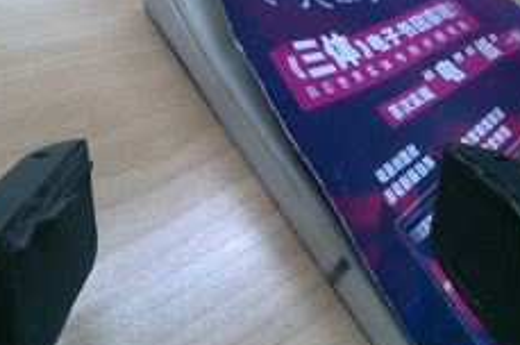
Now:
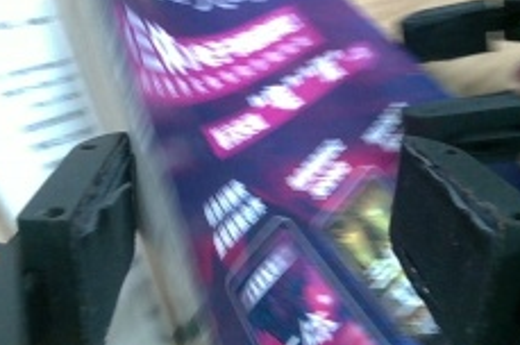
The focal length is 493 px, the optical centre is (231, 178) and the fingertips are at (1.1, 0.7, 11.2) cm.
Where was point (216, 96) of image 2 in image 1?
[387, 76]
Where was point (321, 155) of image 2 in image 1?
[486, 120]
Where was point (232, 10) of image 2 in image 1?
out of view
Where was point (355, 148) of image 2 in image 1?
[514, 116]
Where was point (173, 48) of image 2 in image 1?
[347, 46]
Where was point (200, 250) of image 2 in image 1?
[369, 201]
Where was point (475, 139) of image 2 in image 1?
out of view
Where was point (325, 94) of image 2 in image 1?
[485, 69]
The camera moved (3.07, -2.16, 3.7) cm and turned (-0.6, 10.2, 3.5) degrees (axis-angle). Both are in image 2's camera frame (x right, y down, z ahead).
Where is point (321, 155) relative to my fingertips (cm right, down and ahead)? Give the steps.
In image 1: (486, 120)
Lens distortion: small
Without the rotation = (486, 120) rotated by (0.6, -10.2, -3.5) degrees = (380, 107)
Shift in x = 380 - 321 = 59 px
Pixels from centre = 380 - 231 = 149 px
Depth = (focal length * move right - pixels from centre * move ahead) / shift = (493 * 3.07 - 149 * 3.7) / 59 = (1513.51 - 551.3) / 59 = 962.21 / 59 = 16.3 cm
Right of the camera = (x - centre x) * depth / focal length = (321 - 231) * 16.3 / 493 = 3.0 cm
Down from the camera = (y - centre y) * depth / focal length = (155 - 178) * 16.3 / 493 = -0.8 cm
Offset = (right, down, depth) - fingertips = (3.0, -0.8, 16.3) - (1.1, 0.7, 11.2) = (1.9, -1.5, 5.1) cm
Between the fingers? no
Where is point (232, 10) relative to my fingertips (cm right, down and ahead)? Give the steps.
In image 1: out of view, so can't triangulate
Depth by eye ~ 19.5 cm
Right of the camera = (x - centre x) * depth / focal length = (232 - 231) * 19.5 / 493 = 0.0 cm
Down from the camera = (y - centre y) * depth / focal length = (10 - 178) * 19.5 / 493 = -6.6 cm
Offset = (right, down, depth) - fingertips = (0.0, -6.6, 19.5) - (1.1, 0.7, 11.2) = (-1.1, -7.3, 8.3) cm
Between the fingers? no
